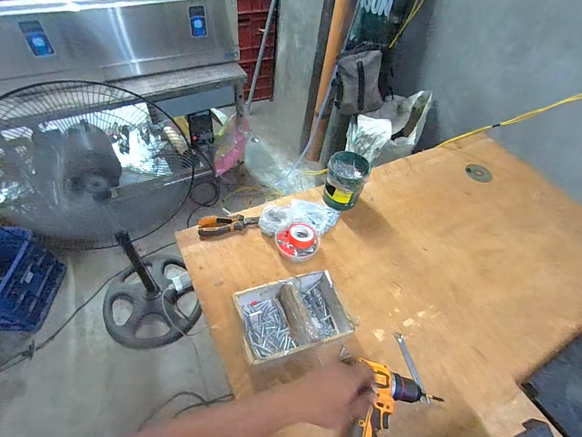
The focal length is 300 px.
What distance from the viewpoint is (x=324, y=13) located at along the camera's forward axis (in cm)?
156.9

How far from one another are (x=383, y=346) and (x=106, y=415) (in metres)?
1.389

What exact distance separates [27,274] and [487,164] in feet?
6.359

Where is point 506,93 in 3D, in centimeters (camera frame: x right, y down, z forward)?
(75.2, -43.5, 110.1)

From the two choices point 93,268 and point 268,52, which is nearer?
point 93,268

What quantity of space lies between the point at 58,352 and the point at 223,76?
1.461 meters

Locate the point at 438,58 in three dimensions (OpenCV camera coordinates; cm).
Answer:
(58.5, -63.5, 125.0)

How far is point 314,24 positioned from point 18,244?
1810mm

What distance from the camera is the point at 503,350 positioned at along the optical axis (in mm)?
667

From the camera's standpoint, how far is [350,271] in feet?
2.482

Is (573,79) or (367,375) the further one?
(573,79)

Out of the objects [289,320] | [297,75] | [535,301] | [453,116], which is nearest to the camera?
[289,320]

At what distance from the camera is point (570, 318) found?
2.375ft

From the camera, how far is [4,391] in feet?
3.783

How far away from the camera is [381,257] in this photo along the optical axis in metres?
0.791

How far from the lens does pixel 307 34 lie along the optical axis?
178.0 cm

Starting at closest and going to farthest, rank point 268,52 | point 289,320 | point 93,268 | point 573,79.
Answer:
point 289,320 < point 573,79 < point 93,268 < point 268,52

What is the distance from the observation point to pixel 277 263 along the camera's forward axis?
0.749 meters

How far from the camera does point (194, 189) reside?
1.799m

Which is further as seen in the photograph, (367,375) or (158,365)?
(158,365)

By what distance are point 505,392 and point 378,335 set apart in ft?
0.867

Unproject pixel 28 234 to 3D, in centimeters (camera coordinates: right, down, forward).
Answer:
(-118.0, 7.3, 127.8)

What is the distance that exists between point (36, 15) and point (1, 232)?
4.670 feet
